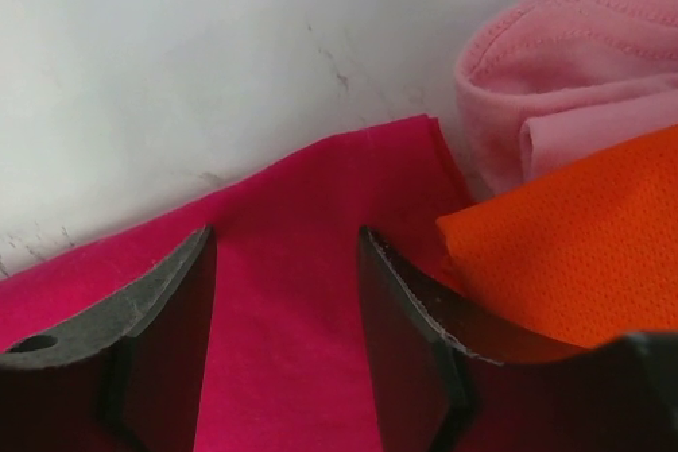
Is the gripper horizontally offset to the right of the pale pink garment at pixel <597, 49>? Answer yes or no.
=> No
The orange t-shirt at pixel <618, 224> stays where it is. Does the pale pink garment at pixel <597, 49> need to move up or down in the image to get there?
=> Down
which way from the orange t-shirt at pixel <618, 224> are the jaws in the image, right or left?
=> Left
